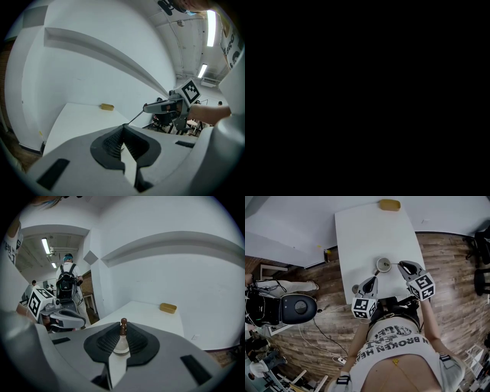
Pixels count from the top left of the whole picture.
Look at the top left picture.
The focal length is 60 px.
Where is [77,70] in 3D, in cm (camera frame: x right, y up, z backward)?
(-49.8, 30.3, -51.0)

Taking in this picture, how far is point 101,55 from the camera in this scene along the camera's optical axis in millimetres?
615

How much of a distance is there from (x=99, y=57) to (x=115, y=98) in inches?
23.83

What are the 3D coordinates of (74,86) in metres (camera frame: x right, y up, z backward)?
(-0.539, 0.130, -0.527)

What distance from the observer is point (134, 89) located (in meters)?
1.094

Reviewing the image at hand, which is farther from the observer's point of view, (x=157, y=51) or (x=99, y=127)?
(x=157, y=51)

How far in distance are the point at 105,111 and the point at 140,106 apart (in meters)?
0.907

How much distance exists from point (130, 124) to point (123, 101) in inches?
20.39

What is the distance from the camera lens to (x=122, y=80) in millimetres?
892

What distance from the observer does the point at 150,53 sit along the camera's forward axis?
933mm

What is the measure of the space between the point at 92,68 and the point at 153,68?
3.889 ft

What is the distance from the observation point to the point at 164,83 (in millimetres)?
1620

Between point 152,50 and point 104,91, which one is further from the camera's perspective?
point 152,50

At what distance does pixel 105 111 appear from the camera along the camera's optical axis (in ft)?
2.121

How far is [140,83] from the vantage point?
3.828ft

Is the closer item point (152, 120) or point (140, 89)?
point (140, 89)

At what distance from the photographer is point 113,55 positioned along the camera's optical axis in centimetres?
70.5
